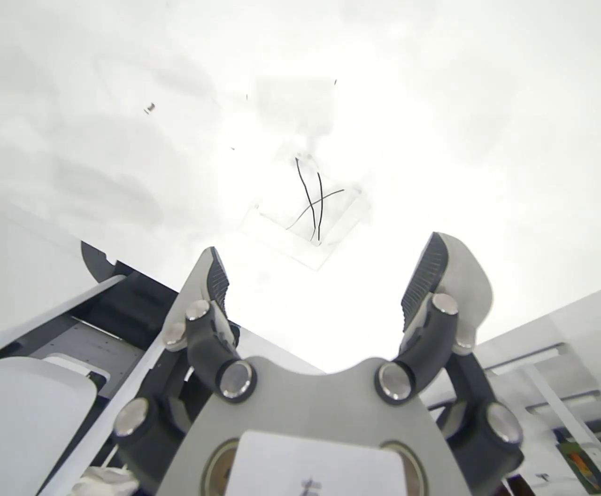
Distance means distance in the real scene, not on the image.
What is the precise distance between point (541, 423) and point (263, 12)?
3.16m

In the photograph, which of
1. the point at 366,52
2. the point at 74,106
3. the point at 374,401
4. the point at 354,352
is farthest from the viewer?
the point at 354,352

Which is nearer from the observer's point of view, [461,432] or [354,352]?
[461,432]

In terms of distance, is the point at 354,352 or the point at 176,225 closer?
the point at 176,225

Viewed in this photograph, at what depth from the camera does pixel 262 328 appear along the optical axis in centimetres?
34.5

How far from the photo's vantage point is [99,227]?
0.26m

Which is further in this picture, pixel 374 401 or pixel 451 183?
pixel 451 183

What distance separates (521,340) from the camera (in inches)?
53.89

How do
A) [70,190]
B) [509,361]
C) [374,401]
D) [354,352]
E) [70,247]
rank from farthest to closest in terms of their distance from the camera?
[509,361], [70,247], [354,352], [70,190], [374,401]

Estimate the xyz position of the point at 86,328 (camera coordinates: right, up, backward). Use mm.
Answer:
(-620, -257, -560)

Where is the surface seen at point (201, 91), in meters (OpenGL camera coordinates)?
(-0.103, 0.123, -0.183)

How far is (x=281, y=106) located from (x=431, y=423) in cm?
21.6

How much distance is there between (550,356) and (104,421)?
7.256 ft

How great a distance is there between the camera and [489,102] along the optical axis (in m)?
0.17

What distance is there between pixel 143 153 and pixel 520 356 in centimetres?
220.8

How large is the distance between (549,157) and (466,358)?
0.751ft

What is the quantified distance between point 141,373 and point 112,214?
389mm

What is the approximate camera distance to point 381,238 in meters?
0.25

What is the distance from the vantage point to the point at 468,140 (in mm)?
189

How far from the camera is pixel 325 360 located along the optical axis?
0.38m

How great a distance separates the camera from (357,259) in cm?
26.5

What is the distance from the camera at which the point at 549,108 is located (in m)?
0.17

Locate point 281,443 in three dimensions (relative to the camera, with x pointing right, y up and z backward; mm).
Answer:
(-9, -48, -48)
